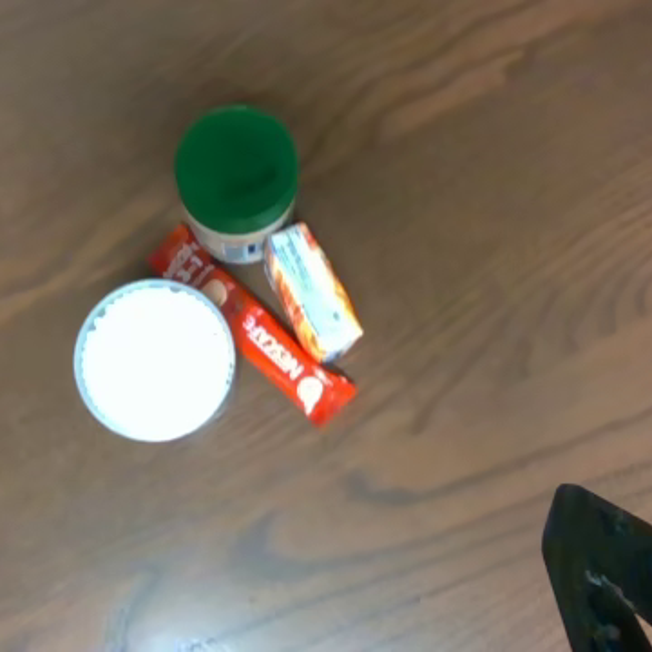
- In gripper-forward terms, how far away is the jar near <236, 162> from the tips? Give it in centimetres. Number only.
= 24
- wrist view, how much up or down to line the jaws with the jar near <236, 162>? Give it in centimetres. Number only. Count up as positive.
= 2
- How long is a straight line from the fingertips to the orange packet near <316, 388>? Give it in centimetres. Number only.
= 26
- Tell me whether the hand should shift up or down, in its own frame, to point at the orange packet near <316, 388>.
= down
